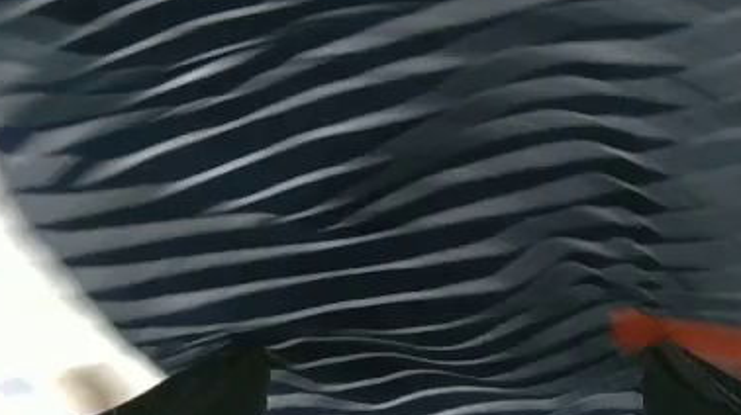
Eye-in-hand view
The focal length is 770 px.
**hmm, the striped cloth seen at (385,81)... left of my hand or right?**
left

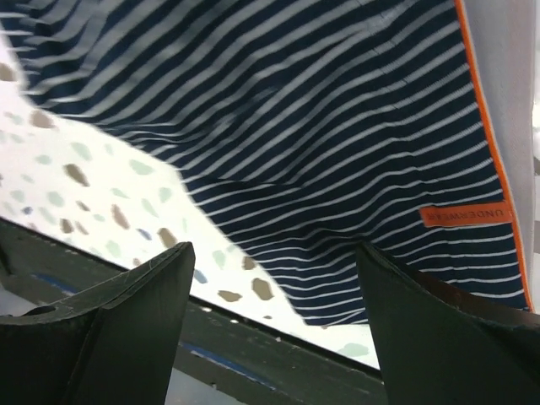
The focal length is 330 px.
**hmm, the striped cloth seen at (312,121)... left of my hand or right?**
right

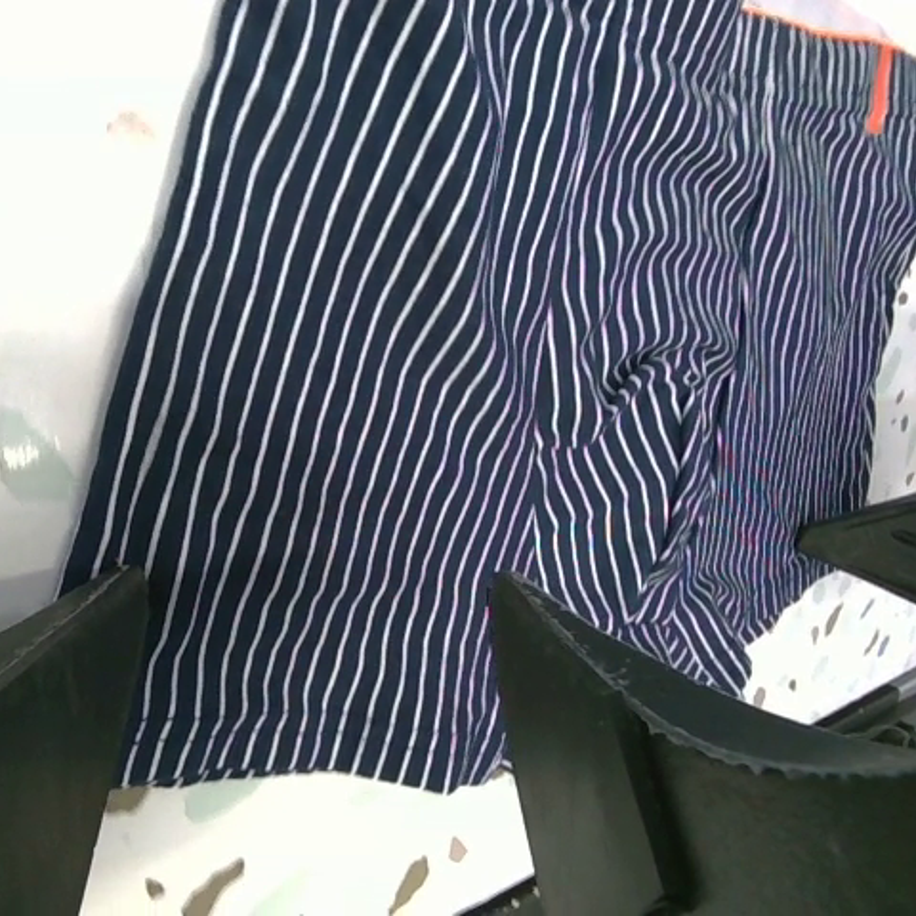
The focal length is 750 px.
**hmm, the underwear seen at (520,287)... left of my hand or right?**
right

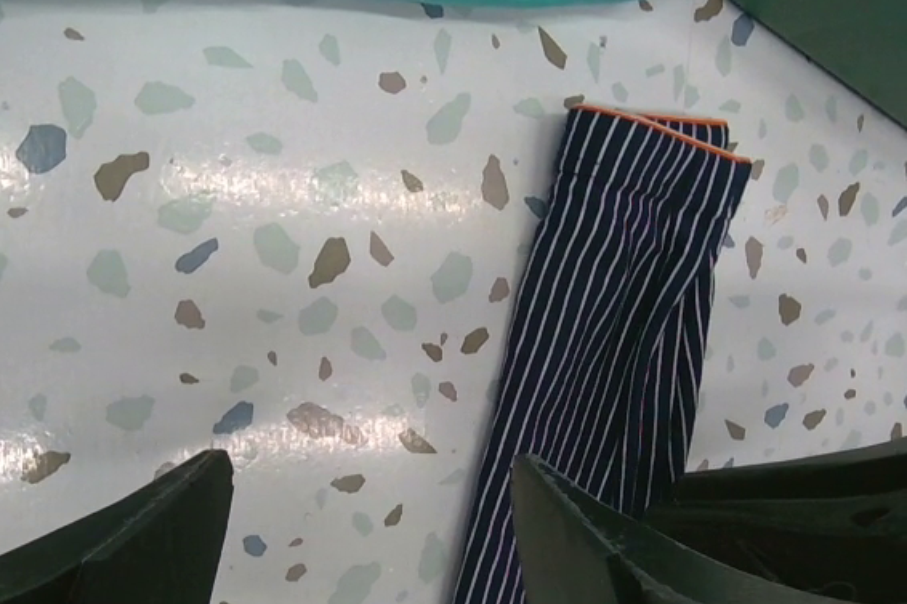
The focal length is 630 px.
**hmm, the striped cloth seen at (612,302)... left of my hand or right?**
right

